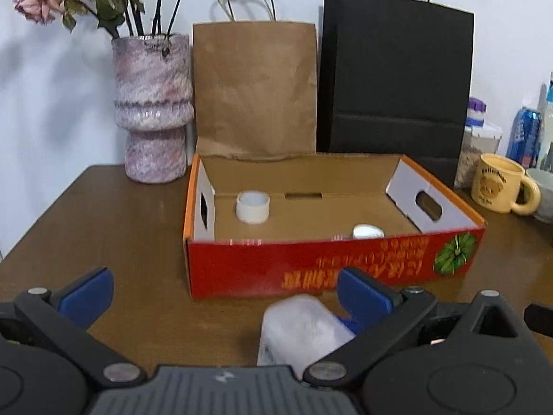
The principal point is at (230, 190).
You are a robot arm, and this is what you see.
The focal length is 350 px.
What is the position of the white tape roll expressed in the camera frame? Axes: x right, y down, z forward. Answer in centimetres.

(3.5, 3.1, 45.3)

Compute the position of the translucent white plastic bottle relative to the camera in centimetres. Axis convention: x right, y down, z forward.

(4.3, 8.8, 19.1)

